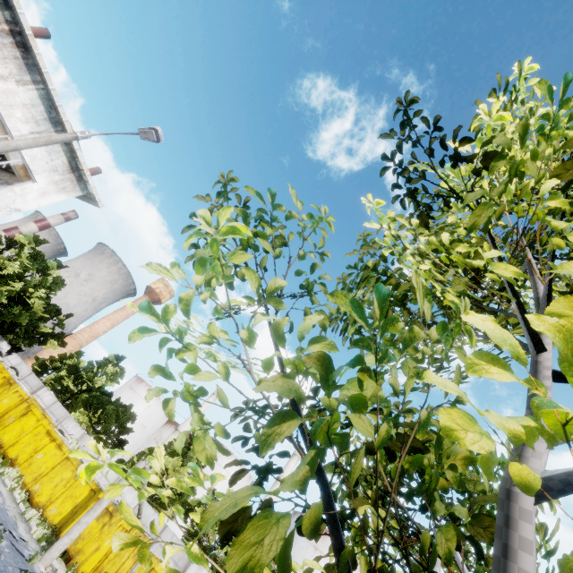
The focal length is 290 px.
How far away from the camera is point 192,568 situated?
61.4ft

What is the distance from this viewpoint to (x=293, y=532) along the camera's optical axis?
1.08 metres

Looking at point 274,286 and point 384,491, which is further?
point 384,491

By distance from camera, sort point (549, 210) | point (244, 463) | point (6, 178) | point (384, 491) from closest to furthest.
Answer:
point (244, 463) → point (549, 210) → point (384, 491) → point (6, 178)

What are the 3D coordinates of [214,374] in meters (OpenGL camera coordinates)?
(-0.44, -0.54, -1.74)

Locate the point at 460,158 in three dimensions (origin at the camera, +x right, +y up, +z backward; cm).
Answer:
(175, 129, -288)

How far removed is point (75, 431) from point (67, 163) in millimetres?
24295

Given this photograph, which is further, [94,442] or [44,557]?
[44,557]

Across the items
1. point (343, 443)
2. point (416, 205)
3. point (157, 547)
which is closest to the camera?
point (343, 443)

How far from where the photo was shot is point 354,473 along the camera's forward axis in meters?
1.25

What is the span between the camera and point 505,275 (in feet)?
7.54

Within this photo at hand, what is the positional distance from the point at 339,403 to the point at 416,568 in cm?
205

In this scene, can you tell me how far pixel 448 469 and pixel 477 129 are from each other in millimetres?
3070

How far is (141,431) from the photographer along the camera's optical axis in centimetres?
6078

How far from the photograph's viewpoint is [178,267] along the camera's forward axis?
5.34ft

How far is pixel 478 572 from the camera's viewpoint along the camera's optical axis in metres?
2.23

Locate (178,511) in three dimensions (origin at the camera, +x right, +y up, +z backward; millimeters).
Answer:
(-612, -1276, -1624)

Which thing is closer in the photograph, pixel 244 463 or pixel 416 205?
pixel 244 463

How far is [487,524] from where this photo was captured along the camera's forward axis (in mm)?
2029

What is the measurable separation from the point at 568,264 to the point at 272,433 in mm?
1699

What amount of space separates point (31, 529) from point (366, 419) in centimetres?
2042

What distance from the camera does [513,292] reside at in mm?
2652

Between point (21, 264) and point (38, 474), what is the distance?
57.6 feet
